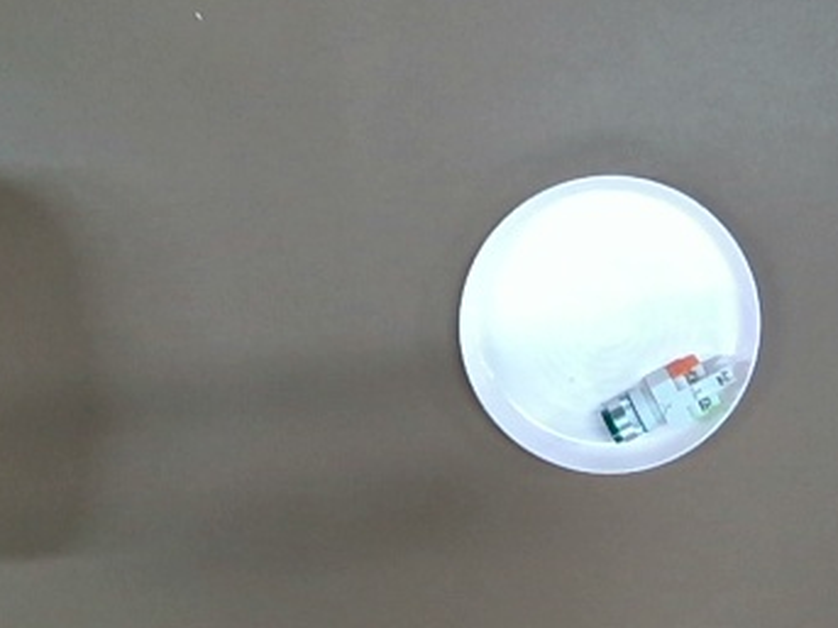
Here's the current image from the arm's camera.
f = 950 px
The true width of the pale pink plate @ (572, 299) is 18.0 cm.
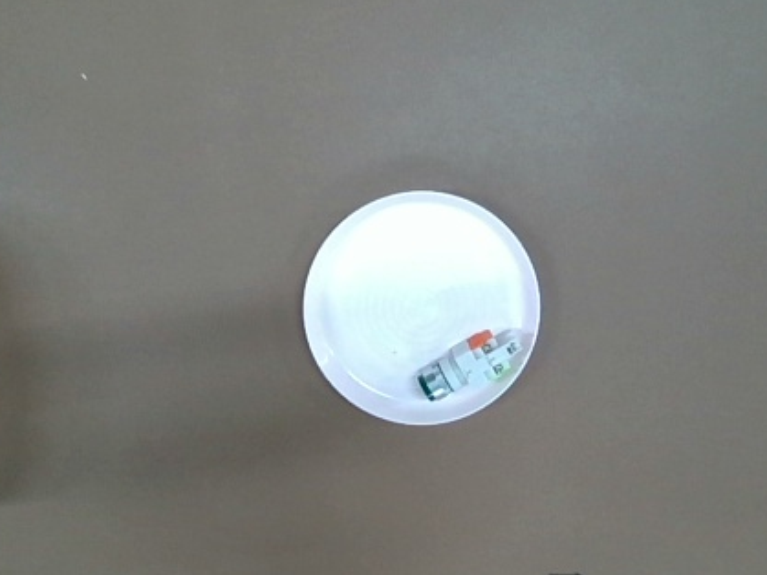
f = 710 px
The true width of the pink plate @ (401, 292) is 17.9 cm.
